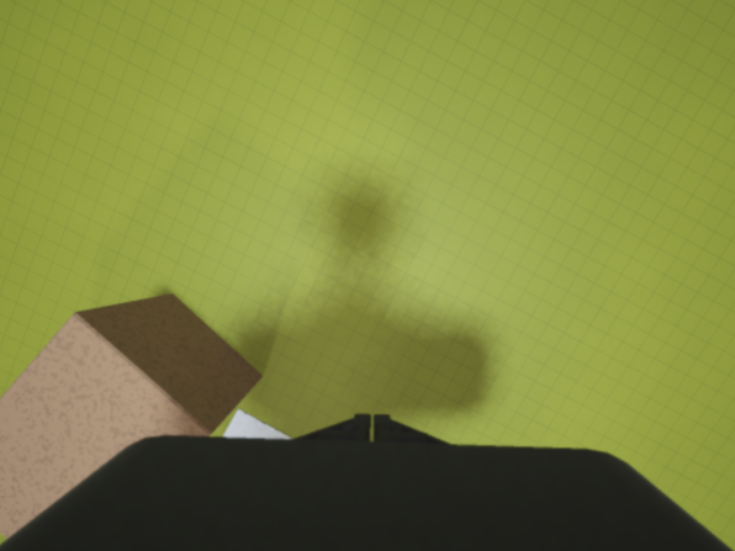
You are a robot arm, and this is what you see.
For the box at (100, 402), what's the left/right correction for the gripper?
left 10.0 centimetres
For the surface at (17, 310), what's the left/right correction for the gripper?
left 19.4 centimetres
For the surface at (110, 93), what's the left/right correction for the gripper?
left 13.2 centimetres
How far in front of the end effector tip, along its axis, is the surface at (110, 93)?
4.4 centimetres
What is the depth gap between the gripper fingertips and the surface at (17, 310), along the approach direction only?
4.3 centimetres
